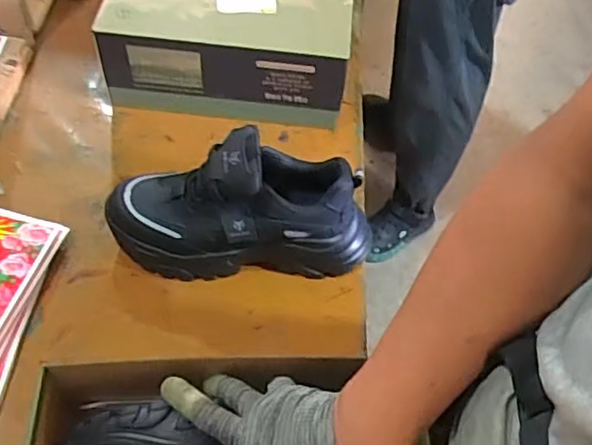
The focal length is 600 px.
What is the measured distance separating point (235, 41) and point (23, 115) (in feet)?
1.085

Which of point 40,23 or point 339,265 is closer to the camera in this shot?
point 339,265

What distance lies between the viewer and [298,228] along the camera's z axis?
2.195ft

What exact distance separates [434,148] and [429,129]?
65 millimetres

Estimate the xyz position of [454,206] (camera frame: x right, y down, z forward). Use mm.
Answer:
(462, -46, 1760)

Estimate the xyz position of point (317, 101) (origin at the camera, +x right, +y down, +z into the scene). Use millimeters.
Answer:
(29, -167, 836)

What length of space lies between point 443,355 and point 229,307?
0.352 metres

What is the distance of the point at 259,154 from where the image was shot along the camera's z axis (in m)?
0.629

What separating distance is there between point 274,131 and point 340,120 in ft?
0.325

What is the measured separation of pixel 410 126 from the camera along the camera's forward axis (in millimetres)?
1414

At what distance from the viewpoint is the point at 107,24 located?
0.778 meters

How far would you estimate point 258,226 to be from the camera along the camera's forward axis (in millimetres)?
665

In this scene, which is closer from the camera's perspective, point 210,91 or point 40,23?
point 210,91

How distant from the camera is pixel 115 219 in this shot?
689mm

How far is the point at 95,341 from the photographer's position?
647 millimetres

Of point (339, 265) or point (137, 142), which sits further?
point (137, 142)

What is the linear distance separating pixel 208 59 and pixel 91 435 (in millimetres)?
495

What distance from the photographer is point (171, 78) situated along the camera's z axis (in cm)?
82.8

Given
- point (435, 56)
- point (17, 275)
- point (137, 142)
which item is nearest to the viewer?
point (17, 275)

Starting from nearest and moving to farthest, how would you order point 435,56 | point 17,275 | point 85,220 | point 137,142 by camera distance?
point 17,275 < point 85,220 < point 137,142 < point 435,56

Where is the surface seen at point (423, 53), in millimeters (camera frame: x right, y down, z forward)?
(263, -347, 1245)

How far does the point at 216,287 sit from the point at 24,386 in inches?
8.81

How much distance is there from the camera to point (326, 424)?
0.429 meters
